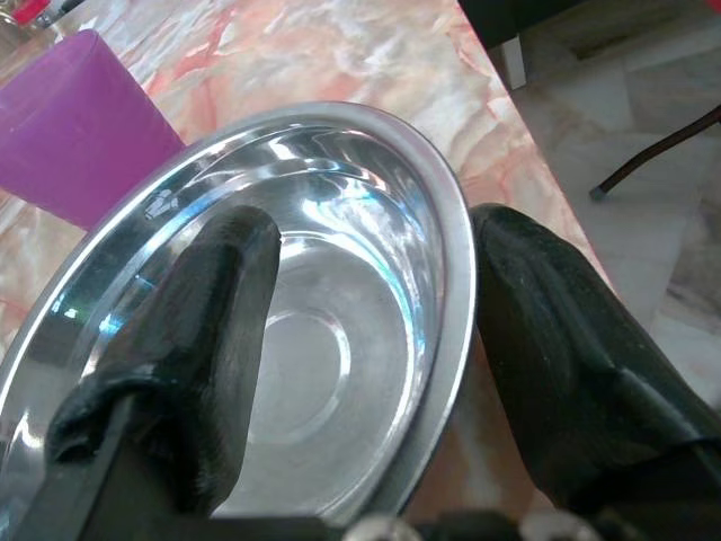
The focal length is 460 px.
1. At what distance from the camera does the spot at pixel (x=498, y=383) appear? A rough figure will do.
From the viewpoint of this photo, the spot at pixel (x=498, y=383) is 8 cm away.
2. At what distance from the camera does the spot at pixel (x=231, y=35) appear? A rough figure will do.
From the viewpoint of this photo, the spot at pixel (x=231, y=35) is 37 cm away.
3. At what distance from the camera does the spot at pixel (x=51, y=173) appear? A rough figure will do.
From the viewpoint of this photo, the spot at pixel (x=51, y=173) is 16 cm away.
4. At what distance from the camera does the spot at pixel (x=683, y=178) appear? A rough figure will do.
From the viewpoint of this photo, the spot at pixel (x=683, y=178) is 85 cm away.
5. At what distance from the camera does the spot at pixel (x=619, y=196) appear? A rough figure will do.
From the viewpoint of this photo, the spot at pixel (x=619, y=196) is 88 cm away.
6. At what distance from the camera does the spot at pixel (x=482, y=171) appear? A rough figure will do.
From the viewpoint of this photo, the spot at pixel (x=482, y=171) is 16 cm away.
